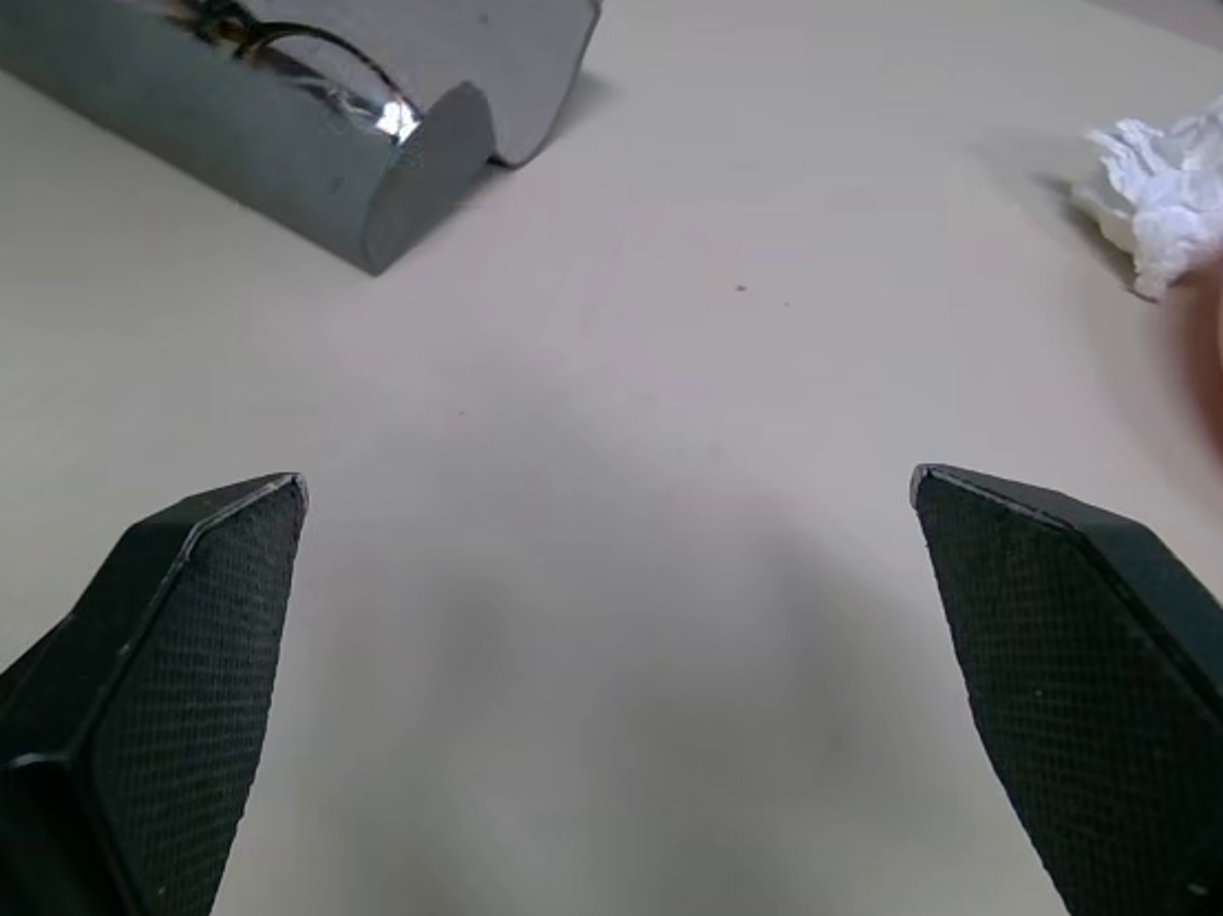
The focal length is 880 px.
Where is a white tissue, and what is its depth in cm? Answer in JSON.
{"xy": [1160, 199], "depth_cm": 25.1}
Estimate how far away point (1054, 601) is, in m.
0.074
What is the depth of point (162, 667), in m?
0.066
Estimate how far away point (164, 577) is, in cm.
6.9
